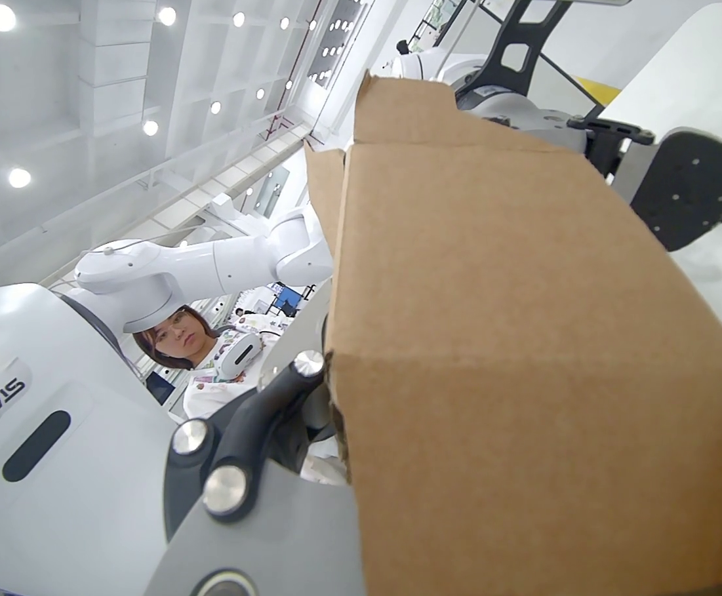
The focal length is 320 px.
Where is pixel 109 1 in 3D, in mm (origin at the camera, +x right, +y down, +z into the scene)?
(-2668, -3100, 2754)

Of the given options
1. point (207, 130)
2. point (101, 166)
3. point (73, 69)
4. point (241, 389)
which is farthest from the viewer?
point (207, 130)

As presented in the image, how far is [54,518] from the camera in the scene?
279mm

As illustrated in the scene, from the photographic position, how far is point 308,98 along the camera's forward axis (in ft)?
19.17

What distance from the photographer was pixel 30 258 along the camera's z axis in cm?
368.3

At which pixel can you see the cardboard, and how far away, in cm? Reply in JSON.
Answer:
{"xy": [525, 349], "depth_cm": 5.6}

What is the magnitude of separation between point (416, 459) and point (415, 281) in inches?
1.26

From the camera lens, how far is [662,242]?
15.2cm

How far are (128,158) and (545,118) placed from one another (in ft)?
18.52

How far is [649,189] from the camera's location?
14.5 centimetres

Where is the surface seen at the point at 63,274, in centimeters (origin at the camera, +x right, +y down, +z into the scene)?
(-409.2, -30.9, 408.7)

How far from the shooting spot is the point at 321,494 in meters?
0.06

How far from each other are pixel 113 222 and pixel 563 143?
230.22 inches

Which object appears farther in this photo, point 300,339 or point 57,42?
point 57,42

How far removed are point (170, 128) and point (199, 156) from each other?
0.90 m

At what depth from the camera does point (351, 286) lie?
6.3 cm

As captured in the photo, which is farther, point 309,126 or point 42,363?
point 309,126

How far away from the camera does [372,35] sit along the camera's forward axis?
4.67 metres
